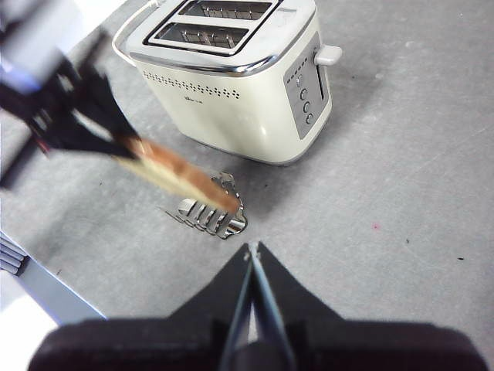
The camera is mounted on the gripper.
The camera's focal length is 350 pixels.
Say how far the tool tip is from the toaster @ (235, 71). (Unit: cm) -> 28.6cm.
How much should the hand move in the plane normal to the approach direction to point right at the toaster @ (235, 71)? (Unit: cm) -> Left 1.9cm; up 5.0cm.
